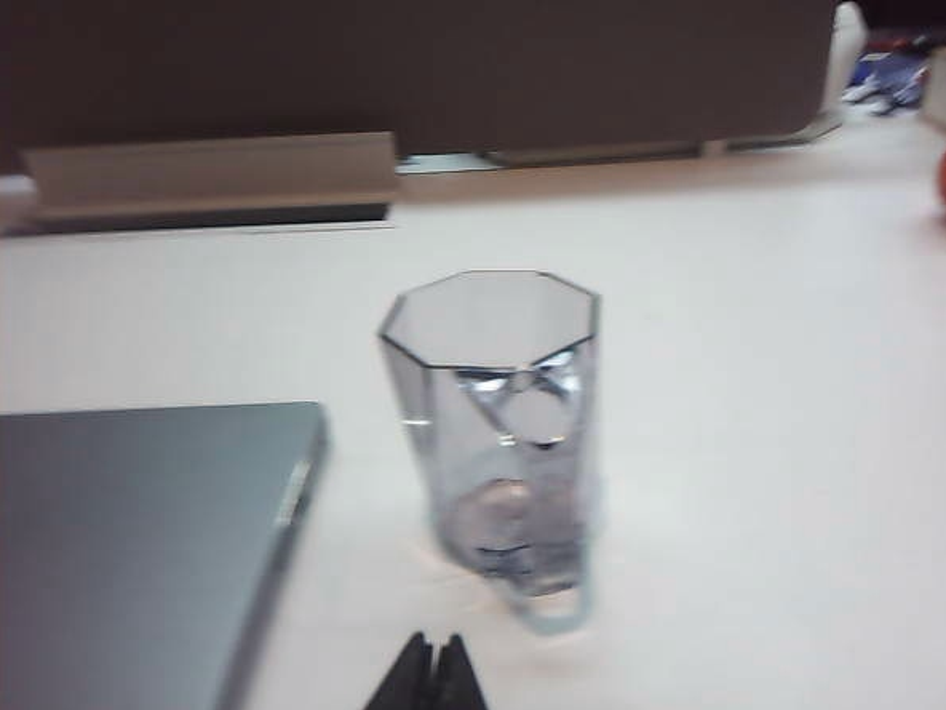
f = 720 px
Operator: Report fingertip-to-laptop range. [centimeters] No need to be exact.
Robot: 25 centimeters, roughly.
